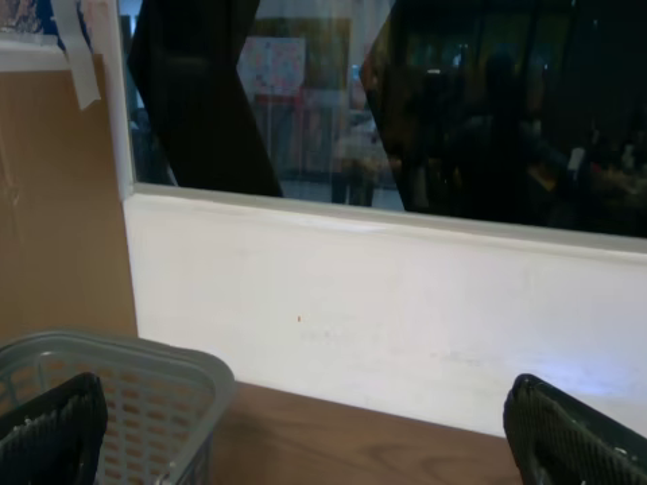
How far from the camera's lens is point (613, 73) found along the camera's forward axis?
60.7 centimetres

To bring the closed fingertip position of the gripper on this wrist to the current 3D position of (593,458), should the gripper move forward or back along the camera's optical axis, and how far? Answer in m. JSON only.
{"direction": "back", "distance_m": 0.025}

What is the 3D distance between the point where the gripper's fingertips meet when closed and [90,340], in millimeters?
514

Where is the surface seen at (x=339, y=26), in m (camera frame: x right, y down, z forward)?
(0.023, -0.328, 0.663)

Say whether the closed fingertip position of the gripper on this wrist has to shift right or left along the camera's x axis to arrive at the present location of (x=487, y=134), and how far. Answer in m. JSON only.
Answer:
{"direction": "right", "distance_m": 0.250}

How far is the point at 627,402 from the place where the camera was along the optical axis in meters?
0.723

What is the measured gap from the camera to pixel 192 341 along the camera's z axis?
0.878 m

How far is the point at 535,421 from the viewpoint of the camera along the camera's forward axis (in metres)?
0.086

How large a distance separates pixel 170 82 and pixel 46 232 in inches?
12.77

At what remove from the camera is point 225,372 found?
1.587 feet

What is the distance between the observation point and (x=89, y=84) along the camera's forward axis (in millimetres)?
679

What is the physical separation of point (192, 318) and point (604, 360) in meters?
0.722

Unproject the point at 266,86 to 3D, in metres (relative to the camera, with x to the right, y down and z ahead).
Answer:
(-0.095, -0.256, 0.716)

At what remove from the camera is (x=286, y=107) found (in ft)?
2.360

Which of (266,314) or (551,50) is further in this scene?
(266,314)

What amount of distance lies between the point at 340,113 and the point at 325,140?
0.049m

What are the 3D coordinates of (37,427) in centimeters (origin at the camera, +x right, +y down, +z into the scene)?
(-4.8, 3.1, 6.9)

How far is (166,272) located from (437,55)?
0.607m

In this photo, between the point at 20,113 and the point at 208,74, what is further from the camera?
the point at 208,74

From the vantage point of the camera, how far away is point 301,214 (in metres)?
0.750

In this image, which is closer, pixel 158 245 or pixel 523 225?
pixel 523 225

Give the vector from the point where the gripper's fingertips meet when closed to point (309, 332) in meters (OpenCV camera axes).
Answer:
(-0.022, 0.132, 0.714)

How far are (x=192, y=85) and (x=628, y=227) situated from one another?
0.726 metres

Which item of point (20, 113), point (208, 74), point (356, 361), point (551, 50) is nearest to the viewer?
point (20, 113)

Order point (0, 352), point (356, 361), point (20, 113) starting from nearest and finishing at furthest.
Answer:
point (0, 352)
point (20, 113)
point (356, 361)

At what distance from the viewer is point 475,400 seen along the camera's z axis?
0.780 meters

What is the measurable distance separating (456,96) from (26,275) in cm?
67.9
